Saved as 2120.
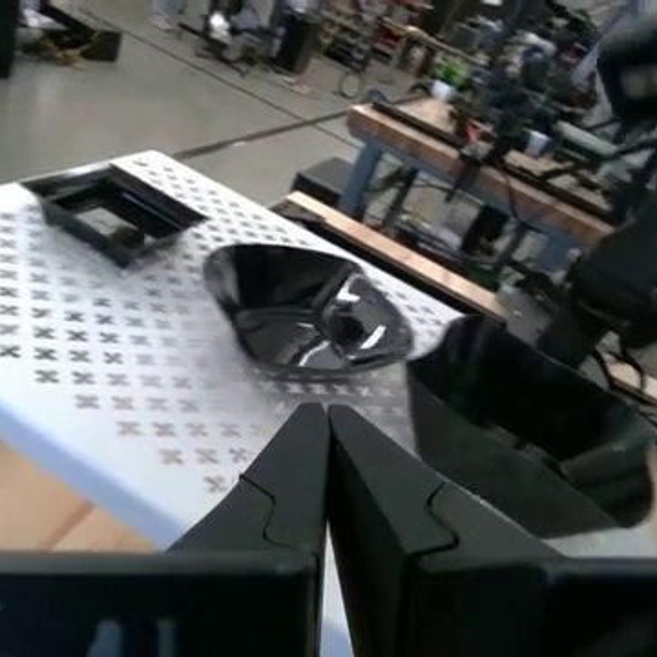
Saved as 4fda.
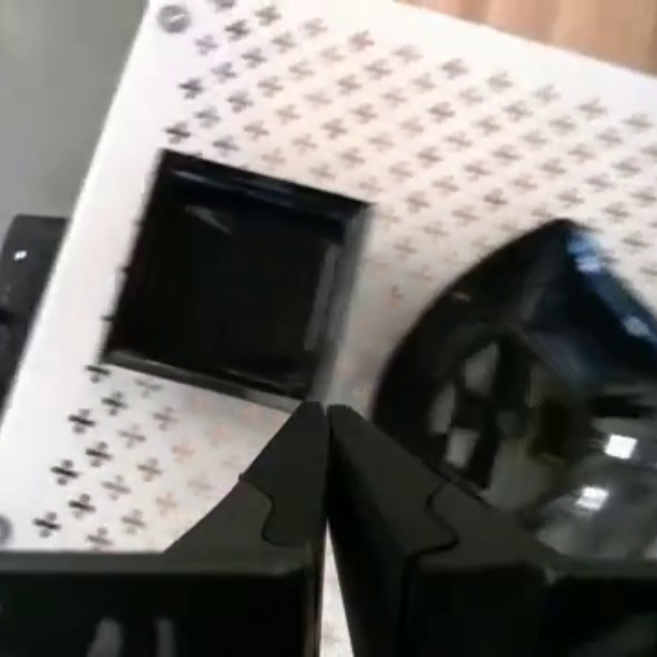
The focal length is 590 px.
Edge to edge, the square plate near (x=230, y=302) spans 5.9 centimeters.
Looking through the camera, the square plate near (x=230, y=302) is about 16.6 centimeters away.
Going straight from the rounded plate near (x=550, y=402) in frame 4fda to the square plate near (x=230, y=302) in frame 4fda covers 9.0 centimeters.
